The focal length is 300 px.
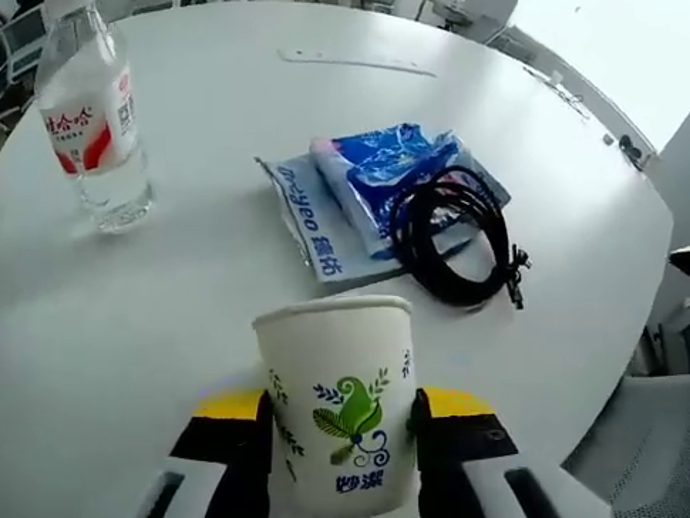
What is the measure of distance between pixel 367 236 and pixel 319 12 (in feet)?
2.690

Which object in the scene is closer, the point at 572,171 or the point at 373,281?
the point at 373,281

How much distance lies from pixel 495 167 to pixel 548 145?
0.868ft

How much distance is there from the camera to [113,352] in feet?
0.432

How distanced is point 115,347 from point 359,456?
5.89 inches

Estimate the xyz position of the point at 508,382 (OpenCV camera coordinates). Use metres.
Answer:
(0.117, 0.088, 0.179)

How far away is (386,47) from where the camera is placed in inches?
20.32

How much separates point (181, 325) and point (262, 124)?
207 millimetres

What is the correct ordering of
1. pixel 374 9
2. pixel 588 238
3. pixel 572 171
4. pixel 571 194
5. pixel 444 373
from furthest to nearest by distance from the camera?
pixel 374 9
pixel 572 171
pixel 571 194
pixel 588 238
pixel 444 373

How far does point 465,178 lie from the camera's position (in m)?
0.239

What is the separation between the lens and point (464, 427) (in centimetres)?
7.6

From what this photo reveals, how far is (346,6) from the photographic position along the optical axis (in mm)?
2385

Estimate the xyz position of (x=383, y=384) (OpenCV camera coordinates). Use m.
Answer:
(0.012, 0.040, 0.090)

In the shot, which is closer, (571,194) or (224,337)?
(224,337)

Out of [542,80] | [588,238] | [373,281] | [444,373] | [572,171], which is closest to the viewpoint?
[444,373]

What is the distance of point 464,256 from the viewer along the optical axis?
9.09 inches

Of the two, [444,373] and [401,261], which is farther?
[401,261]

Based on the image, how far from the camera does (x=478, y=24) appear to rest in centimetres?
122.3

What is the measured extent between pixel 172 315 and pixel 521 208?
347mm

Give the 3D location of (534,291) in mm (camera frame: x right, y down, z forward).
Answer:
(171, 29, 232)

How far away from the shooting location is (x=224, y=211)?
203 mm

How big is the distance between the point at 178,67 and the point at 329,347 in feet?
1.455

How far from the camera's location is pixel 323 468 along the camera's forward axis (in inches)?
3.18
